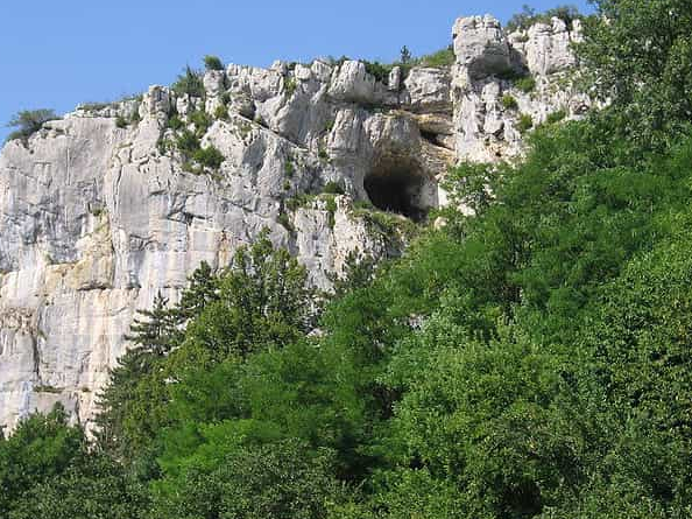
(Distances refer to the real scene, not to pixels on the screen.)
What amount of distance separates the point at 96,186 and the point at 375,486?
42967 mm

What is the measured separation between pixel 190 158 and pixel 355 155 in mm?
9783

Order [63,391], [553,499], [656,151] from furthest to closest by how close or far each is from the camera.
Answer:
1. [63,391]
2. [656,151]
3. [553,499]

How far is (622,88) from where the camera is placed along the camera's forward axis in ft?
133

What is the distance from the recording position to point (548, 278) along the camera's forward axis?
31.7m

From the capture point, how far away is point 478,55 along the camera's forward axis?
69772 millimetres

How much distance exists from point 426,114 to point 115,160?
733 inches

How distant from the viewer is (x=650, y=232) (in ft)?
102

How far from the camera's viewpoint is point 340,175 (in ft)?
224

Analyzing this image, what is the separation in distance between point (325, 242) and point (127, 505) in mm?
38666

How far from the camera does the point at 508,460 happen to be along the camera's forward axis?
25.0 meters

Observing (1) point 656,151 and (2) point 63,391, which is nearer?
(1) point 656,151

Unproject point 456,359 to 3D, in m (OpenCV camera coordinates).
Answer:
(2.56, 2.33, 27.74)

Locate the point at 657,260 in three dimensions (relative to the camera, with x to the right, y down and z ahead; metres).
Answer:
(7.33, 0.03, 28.24)

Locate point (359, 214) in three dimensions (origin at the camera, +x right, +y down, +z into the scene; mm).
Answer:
(729, -2485, 65056)

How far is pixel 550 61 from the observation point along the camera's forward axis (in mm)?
68660

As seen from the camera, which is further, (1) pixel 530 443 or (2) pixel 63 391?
(2) pixel 63 391

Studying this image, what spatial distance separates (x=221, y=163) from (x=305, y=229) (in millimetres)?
6083

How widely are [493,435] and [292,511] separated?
5109mm

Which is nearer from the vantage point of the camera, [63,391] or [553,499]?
[553,499]

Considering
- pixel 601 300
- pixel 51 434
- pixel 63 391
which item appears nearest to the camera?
pixel 601 300

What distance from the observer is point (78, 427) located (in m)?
48.2

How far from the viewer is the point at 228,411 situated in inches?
1484
